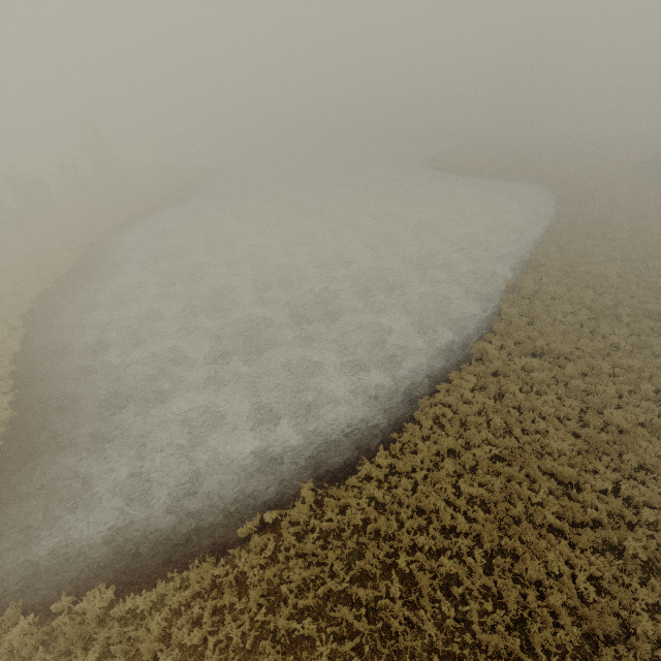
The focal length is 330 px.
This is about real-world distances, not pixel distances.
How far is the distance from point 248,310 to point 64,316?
38.2 ft

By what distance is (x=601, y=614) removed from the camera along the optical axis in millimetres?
8336

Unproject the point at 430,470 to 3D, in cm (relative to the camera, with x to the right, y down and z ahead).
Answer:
(356, 500, 1181)

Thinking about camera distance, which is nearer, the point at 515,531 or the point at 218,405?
the point at 515,531

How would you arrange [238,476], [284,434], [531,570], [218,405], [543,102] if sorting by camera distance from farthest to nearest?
[543,102]
[218,405]
[284,434]
[238,476]
[531,570]

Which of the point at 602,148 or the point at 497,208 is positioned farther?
the point at 602,148

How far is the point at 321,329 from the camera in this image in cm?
1914

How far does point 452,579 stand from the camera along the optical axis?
30.3ft

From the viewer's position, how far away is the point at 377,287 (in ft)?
74.7

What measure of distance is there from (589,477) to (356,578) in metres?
8.31

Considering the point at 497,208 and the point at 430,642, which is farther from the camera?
the point at 497,208

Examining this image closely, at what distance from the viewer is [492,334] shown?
55.6 ft

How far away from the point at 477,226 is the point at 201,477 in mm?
30367

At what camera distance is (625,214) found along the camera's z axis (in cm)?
3038

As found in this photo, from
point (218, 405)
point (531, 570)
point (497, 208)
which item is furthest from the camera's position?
point (497, 208)

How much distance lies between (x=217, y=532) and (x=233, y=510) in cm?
76

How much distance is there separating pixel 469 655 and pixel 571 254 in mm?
25388

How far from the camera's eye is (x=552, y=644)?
26.7 feet

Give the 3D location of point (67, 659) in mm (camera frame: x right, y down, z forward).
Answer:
(-6474, 8102, 8141)

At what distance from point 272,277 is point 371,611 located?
20.3 metres
